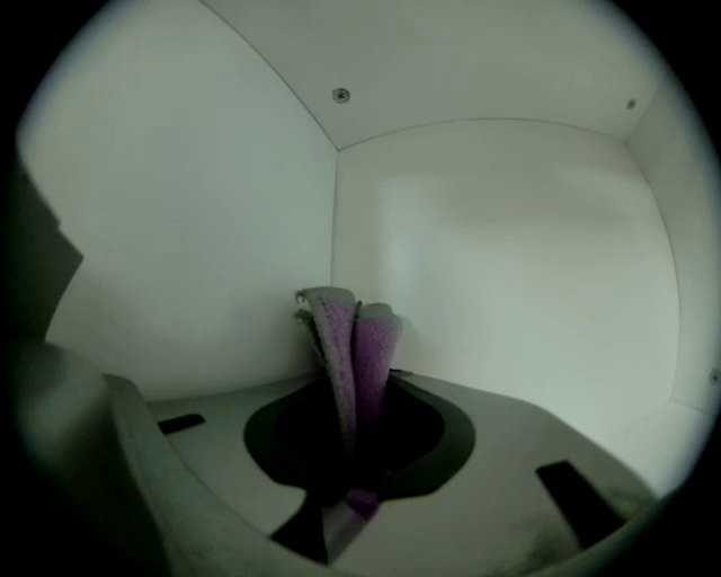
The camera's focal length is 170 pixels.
### distance camera the folded purple cloth at (358, 333)
a: 8.8 centimeters b: 4.4 centimeters c: 2.2 centimeters d: 1.1 centimeters
a: 8.8 centimeters

### Depth reading at the point at (329, 363)?
a: 7.7 centimeters b: 3.9 centimeters
a: 7.7 centimeters

### Which of these two is further from the camera: the point at (316, 367), the point at (353, 407)?
a: the point at (353, 407) b: the point at (316, 367)
b: the point at (316, 367)

### i need the depth for the point at (229, 238)
a: 13.6 centimeters b: 6.7 centimeters
b: 6.7 centimeters

### Give the depth of the point at (452, 331) relative to the camera.
a: 5.2 centimeters b: 22.4 centimeters c: 2.5 centimeters d: 10.8 centimeters
d: 10.8 centimeters

### How far does the point at (237, 338) sit from the folded purple cloth at (358, 333)?
a: 6.0 centimeters b: 12.3 centimeters c: 3.0 centimeters
a: 6.0 centimeters

### Give me the direct distance from the point at (329, 363) to the point at (353, 407).
a: 0.8 centimeters b: 2.8 centimeters c: 1.5 centimeters d: 5.4 centimeters
b: 2.8 centimeters

### What depth would a depth sensor at the camera report for the point at (237, 338)?
a: 12.6 centimeters b: 23.6 centimeters c: 44.0 centimeters d: 6.7 centimeters
d: 6.7 centimeters

